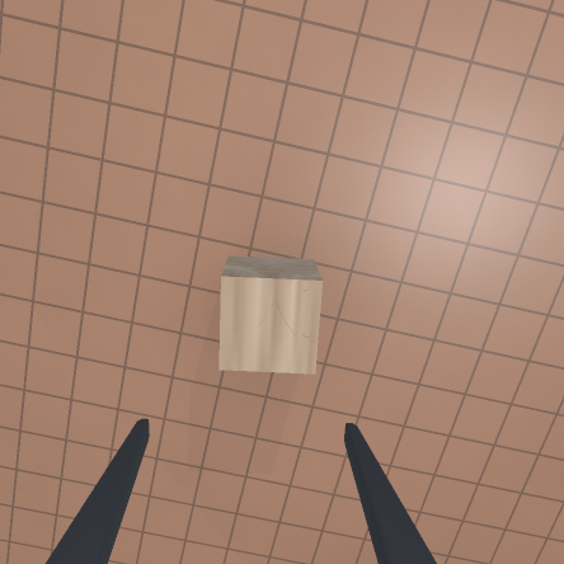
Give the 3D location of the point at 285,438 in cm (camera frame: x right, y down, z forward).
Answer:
(0.1, 6.9, 22.5)

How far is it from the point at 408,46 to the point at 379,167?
1.62 inches

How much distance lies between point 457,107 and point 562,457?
15.6 centimetres

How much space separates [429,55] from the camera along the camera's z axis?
18.9 centimetres

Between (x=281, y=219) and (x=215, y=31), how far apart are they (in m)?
0.07

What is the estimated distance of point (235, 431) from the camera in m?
0.22

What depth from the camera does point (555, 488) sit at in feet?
0.77

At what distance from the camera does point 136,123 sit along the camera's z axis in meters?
0.19

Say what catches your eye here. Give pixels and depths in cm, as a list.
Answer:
- block (269, 314): 17.5 cm

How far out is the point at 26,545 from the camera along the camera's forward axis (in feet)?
0.77

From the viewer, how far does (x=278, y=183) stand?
0.650ft

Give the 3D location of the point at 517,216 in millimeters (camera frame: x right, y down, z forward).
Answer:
(89, -25, 204)

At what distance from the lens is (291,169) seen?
7.75 inches

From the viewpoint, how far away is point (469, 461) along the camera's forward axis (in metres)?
0.23

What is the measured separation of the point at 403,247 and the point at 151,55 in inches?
4.55
